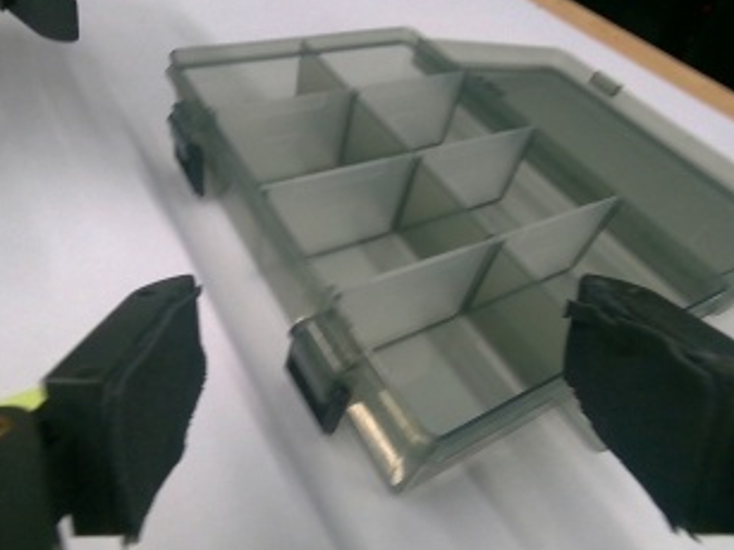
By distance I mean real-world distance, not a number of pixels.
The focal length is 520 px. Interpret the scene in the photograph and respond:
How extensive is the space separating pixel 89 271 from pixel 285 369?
0.279 ft

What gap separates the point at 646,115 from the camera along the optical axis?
0.339m

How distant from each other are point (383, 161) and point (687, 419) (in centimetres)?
14.2

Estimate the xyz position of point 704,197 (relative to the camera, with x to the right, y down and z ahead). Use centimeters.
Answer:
(18.4, -4.2, 29.2)

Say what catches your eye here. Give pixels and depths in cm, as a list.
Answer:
- box (431,202): 19.8 cm

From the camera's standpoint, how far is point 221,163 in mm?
193

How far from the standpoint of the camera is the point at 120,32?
0.994 ft

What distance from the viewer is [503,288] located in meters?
0.179

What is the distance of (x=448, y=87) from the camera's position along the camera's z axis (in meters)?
0.252

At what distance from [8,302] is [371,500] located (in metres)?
0.139

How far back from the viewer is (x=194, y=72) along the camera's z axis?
8.93 inches

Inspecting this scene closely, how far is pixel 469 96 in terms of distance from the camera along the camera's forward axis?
253 mm

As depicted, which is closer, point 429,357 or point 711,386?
point 711,386

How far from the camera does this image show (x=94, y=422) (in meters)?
0.060

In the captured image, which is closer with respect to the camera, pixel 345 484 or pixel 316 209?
pixel 345 484

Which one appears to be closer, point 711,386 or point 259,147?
point 711,386

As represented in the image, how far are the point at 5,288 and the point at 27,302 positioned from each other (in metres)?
0.011

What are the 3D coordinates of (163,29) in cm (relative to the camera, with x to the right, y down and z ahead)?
(-12.7, -15.3, 31.5)
